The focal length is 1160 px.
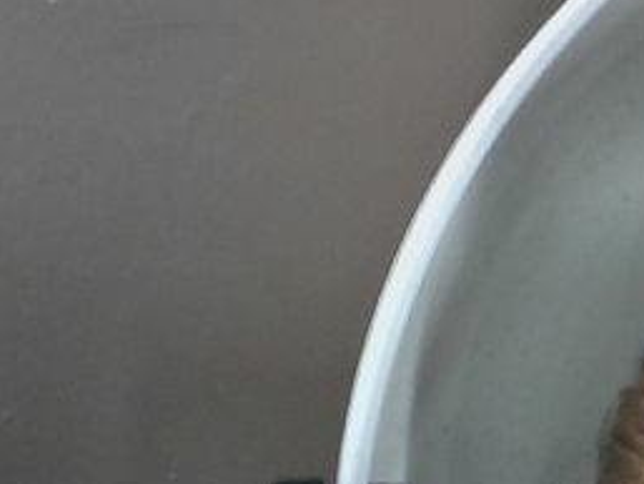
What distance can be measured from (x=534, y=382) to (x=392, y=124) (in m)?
0.047

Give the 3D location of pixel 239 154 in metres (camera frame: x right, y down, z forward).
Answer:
(-0.013, -0.014, 0.183)

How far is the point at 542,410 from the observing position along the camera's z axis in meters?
0.192

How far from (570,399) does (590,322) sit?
0.043ft

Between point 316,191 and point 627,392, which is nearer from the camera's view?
point 627,392

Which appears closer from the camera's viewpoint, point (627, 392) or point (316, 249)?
point (627, 392)

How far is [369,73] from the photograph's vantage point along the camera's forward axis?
0.603ft

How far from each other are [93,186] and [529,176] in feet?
0.222

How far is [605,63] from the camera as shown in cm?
17.8

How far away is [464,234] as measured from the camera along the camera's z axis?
17.7cm

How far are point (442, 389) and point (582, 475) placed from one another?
0.030 metres

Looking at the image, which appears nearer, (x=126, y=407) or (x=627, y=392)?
(x=627, y=392)

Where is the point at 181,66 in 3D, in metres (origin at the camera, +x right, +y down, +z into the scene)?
(-0.022, -0.027, 0.179)

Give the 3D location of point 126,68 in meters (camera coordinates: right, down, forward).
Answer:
(-0.030, -0.027, 0.178)

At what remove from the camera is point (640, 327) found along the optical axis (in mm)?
195

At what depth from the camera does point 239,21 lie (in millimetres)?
179

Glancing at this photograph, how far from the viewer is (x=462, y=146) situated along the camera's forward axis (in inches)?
6.82

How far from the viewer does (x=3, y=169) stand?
0.584ft

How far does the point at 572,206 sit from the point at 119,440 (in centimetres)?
8.2

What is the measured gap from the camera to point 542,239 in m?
0.186

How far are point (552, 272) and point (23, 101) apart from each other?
0.087 m
